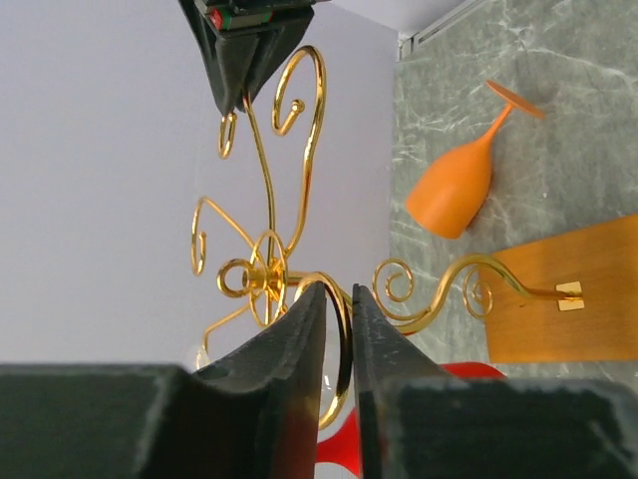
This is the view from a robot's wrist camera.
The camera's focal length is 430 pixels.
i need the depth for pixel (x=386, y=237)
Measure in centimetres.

approx. 67.7 centimetres

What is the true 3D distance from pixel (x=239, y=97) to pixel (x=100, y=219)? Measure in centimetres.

approx. 30.0 centimetres

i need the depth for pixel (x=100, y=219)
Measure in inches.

approx. 19.7 inches

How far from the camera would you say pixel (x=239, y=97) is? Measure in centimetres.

approx. 27.9 centimetres

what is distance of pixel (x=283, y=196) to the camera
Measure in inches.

approx. 23.8 inches

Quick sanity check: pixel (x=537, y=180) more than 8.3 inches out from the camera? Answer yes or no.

yes

